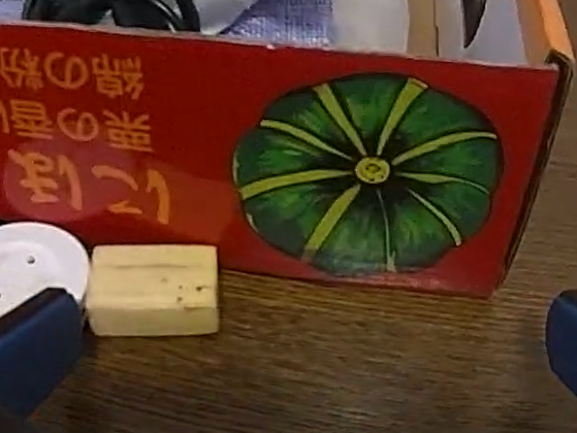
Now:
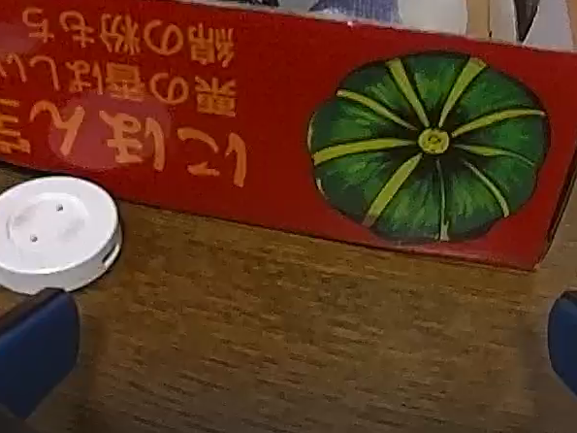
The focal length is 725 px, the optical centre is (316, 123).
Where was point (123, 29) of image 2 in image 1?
[23, 63]
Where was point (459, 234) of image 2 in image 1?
[407, 264]
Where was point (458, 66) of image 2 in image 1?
[395, 89]
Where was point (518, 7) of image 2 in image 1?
[465, 1]
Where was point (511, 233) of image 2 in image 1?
[465, 260]
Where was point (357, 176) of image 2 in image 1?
[291, 209]
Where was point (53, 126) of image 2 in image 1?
out of view
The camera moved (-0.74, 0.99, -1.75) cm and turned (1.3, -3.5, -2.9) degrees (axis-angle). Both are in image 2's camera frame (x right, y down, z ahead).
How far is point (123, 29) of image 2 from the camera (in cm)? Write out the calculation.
In image 1: (23, 63)
Lens distortion: too large to triangulate
Estimated depth ≈ 17.4 cm
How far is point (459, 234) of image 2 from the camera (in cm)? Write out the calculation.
In image 1: (407, 264)
Lens distortion: small
Corrected for the turn = (407, 264) rotated by (-1.3, 3.5, 2.9) degrees = (445, 288)
Parallax in y = 288 − 234 = 54 px
Pixels from centre = 288 − 123 = 165 px
Depth = (focal length × move down − pixels from centre × move ahead) ÷ parallax = (725 × 0.99 − 165 × (-1.75)) ÷ 54 = (717.75 − (-288.75)) ÷ 54 = 1006.5 ÷ 54 = 18.6 cm
